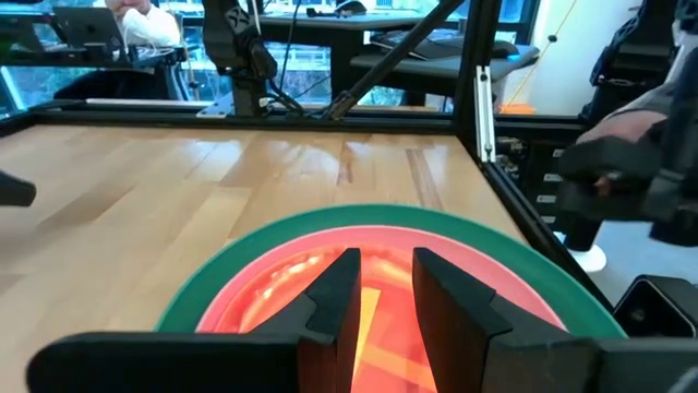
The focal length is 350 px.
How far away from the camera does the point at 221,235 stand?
33.2 centimetres

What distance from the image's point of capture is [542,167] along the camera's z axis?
23.27 inches

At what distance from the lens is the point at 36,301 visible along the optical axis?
0.833ft

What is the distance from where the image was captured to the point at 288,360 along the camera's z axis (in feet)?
0.11

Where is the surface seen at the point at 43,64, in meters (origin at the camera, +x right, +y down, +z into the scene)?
(-1.485, -0.649, 1.680)

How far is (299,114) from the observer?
602 mm

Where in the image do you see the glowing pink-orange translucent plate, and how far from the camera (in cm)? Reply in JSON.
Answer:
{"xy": [371, 295], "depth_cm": 23.4}

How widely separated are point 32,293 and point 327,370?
32.2 cm

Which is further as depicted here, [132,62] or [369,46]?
[132,62]

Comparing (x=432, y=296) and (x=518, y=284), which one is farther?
(x=518, y=284)

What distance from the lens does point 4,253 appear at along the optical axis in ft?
0.98

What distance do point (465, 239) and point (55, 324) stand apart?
29.8 centimetres

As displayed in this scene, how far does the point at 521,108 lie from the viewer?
2580 millimetres

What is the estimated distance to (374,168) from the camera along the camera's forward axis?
18.43 inches

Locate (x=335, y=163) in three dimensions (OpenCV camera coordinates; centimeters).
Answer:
(-2.3, -5.0, 47.9)

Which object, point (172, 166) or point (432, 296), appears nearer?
point (432, 296)

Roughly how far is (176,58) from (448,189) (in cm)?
210.5

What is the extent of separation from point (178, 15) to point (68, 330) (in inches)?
107.80
